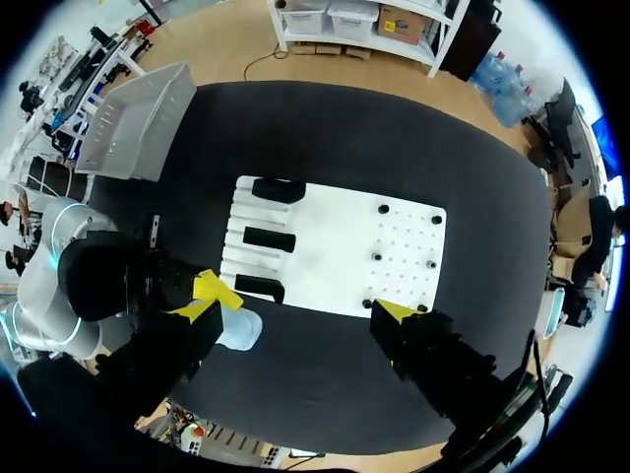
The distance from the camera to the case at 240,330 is 122 millimeters.
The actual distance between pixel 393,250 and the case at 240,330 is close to 204 millimeters.
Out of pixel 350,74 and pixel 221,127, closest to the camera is pixel 221,127.
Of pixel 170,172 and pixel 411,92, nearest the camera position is pixel 170,172.
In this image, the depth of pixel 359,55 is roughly 1062 millimeters.
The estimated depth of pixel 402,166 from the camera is 261 millimeters.
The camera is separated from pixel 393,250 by 247 millimeters.
